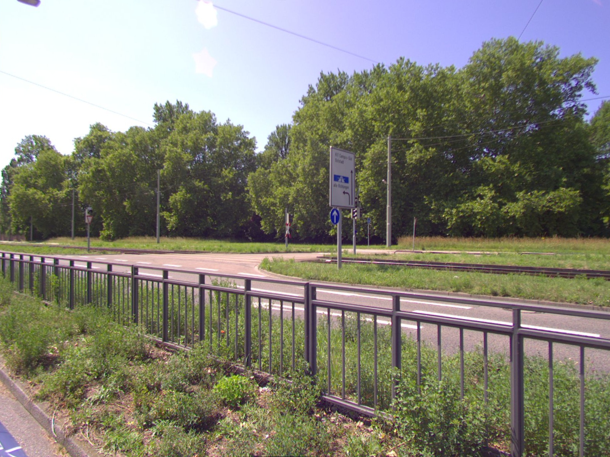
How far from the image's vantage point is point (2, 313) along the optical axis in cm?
621

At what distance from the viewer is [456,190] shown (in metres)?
42.3

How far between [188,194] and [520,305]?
5831cm

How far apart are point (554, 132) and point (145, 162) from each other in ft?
221

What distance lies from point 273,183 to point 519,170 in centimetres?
2972

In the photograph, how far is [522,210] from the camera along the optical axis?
37051mm

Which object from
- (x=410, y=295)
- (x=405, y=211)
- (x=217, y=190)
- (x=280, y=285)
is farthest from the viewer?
(x=217, y=190)

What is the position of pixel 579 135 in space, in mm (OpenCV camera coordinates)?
(27912, -9280, 40437)

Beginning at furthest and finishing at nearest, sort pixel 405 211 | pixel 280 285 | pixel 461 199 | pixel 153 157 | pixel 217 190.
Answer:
pixel 153 157 > pixel 217 190 > pixel 405 211 > pixel 461 199 > pixel 280 285

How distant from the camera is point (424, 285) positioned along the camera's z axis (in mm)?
11011

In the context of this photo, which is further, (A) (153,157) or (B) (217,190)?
(A) (153,157)

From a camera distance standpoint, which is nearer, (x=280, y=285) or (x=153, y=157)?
(x=280, y=285)

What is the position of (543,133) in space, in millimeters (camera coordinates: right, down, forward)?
(26153, -10145, 43351)

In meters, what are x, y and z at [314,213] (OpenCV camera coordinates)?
(1.11, -1.85, 48.88)

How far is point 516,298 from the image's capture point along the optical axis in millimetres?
9396

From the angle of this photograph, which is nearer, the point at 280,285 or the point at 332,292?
the point at 332,292

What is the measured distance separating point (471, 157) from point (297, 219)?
21.5 metres

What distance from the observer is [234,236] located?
6997 cm

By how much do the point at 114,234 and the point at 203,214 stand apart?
18190 millimetres

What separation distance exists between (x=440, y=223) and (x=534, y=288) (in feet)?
107

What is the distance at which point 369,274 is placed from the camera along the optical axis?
12708 millimetres

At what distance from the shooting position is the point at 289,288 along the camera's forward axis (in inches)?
450

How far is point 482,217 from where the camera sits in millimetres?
37890
